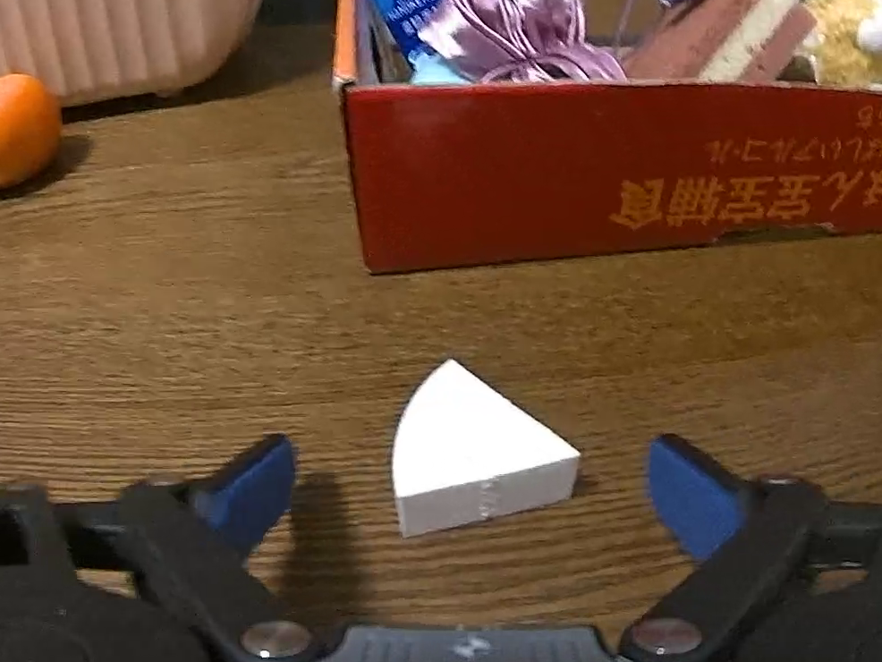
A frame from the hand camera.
Operator: Could you tell me the width of the white wedge sponge seen at x=478, y=461? In metres, please.
Robot: 0.037
Operator: Find which of the satin pouch seen at x=523, y=22 and the layered pink sponge seen at x=729, y=27 lies farther from the camera.
Robot: satin pouch
Operator: What's the camera's distance to the table seen at x=165, y=292? In metres, please.
Robot: 0.226
Operator: What's the distance between the layered pink sponge seen at x=729, y=27 and the table seen at x=165, y=292? In metres, please.
Robot: 0.222
